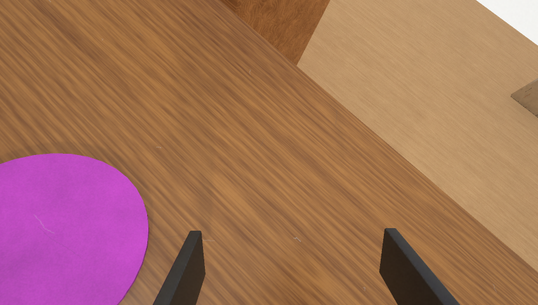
What's the distance between the gripper's fingertips and the coaster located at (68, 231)? No need to be exact. Say it as you would aloud.
Ten centimetres
How far ahead of the fingertips is point (50, 137), measured along the gripper's pointing direction? No need to be exact. Say it as you would aloud.
Three centimetres
Vertical offset of point (50, 137) w.r.t. gripper axis, end-effector frame. No need to be exact. Say it as you would aloud.
Up five centimetres
How far would my fingertips travel in a straight line to get to point (159, 248)? No need to be exact. Say it as you would aloud.
Seven centimetres
